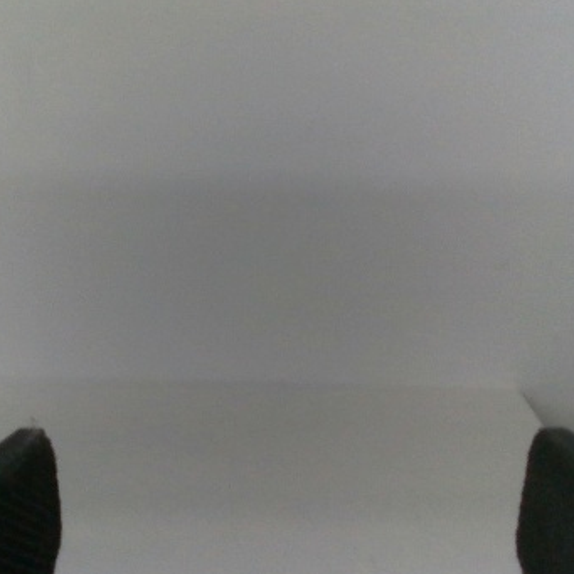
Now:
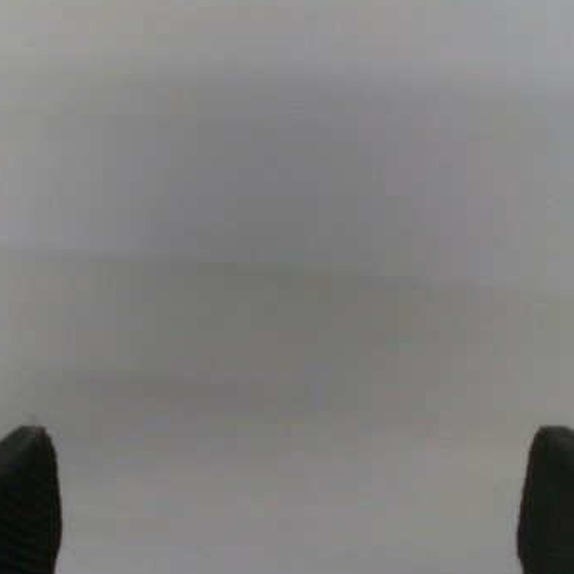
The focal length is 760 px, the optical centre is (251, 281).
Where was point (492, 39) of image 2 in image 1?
[344, 174]
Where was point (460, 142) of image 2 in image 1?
[328, 265]
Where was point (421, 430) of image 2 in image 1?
[314, 532]
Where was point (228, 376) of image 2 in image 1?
[122, 500]
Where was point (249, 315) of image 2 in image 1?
[144, 443]
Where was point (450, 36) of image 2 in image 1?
[308, 173]
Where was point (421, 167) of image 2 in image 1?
[296, 290]
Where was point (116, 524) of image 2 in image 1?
out of view
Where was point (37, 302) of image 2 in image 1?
out of view
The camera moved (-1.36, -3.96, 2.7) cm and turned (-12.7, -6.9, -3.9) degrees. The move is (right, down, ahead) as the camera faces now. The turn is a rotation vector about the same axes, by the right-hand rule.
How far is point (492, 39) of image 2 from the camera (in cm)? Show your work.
Match in image 1: (344, 174)
Lens distortion: small
Without the rotation = (344, 174) rotated by (12.7, 6.9, 3.9) degrees = (461, -1)
Parallax in y = -1 − 39 = -40 px
Pixels from centre = -1 − 281 = -282 px
Depth = (focal length × move down − pixels from centre × move ahead) ÷ parallax = (760 × (-3.96) − (-282) × 2.7) ÷ (-40) = (-3009.6 − (-761.4)) ÷ (-40) = -2248.2 ÷ (-40) = 56.2 cm
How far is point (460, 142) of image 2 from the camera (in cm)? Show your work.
Match in image 1: (328, 265)
Lens distortion: small
Without the rotation = (328, 265) rotated by (12.7, 6.9, 3.9) degrees = (433, 100)
Parallax in y = 100 − 142 = -42 px
Pixels from centre = 100 − 281 = -181 px
Depth = (focal length × move down − pixels from centre × move ahead) ÷ parallax = (760 × (-3.96) − (-181) × 2.7) ÷ (-42) = (-3009.6 − (-488.7)) ÷ (-42) = -2520.9 ÷ (-42) = 60.0 cm
